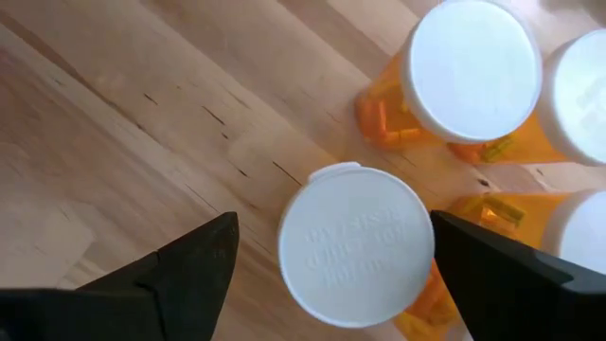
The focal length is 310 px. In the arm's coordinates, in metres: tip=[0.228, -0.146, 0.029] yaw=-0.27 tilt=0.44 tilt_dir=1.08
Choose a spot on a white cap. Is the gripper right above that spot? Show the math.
White cap: pixel (356, 237)
Going straight down, the gripper lands at: (339, 223)
Error right in the picture ≈ 0.001 m
Error up in the picture ≈ -0.002 m
Picture right, in the arm's axes = (cos(yaw), sin(yaw)) = (cos(-0.27), sin(-0.27)) = (0.964, -0.267)
Picture up, in the arm's axes = (-sin(yaw), cos(yaw)) = (0.267, 0.964)
Move = error right × picture right + error up × picture up = 0.001 × (0.964, -0.267) + (-0.002) × (0.267, 0.964) = (0.000, -0.002) m
Goal = tip + move = (0.228, -0.146) + (0.000, -0.002) = (0.228, -0.148) m
Distance to move = √(0.000² + (-0.002)²) = 0.002 m
Lined up (within 0.02 m)? 0.002 < 0.02, so yes
